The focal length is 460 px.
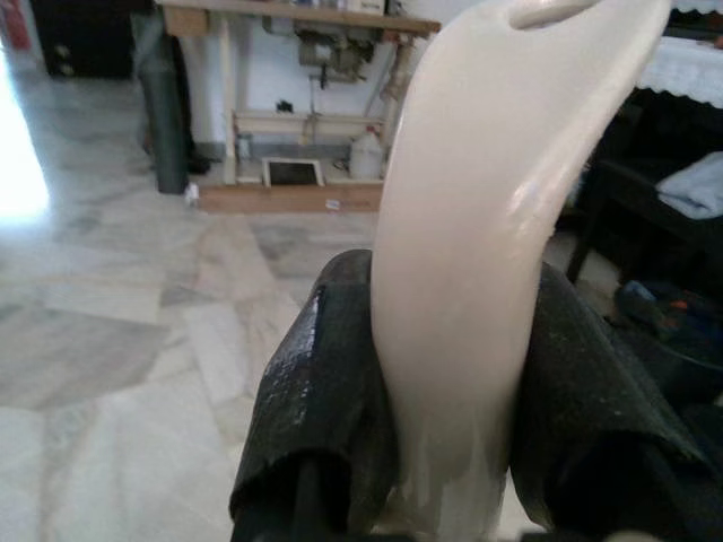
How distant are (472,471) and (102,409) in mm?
1069

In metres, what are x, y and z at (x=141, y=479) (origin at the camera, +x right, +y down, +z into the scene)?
(-0.402, 0.398, 0.835)

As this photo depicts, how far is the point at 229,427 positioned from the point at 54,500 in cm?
30.9

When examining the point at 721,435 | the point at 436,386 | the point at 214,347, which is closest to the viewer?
the point at 436,386

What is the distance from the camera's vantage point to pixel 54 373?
100.0 cm

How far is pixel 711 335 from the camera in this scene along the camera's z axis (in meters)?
0.925

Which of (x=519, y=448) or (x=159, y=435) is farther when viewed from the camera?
(x=159, y=435)

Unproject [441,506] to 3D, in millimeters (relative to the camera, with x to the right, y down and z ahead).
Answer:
(12, 35, 66)

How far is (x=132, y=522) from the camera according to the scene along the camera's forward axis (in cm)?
78.0

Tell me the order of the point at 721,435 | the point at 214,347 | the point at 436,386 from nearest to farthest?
1. the point at 436,386
2. the point at 721,435
3. the point at 214,347

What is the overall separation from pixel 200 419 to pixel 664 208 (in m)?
1.180

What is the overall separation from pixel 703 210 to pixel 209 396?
1147mm

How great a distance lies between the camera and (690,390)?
2.948 ft

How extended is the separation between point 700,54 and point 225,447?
4.517 feet

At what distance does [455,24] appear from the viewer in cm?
6.8

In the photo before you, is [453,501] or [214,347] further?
[214,347]

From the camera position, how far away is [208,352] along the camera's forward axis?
3.594 ft

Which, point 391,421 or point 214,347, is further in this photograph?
point 214,347

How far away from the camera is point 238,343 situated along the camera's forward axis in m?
1.131

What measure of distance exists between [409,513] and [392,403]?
19mm

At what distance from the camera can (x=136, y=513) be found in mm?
791

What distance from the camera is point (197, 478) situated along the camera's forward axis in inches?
33.28

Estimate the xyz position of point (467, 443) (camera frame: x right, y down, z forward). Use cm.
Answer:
(1.4, 2.4, 6.2)
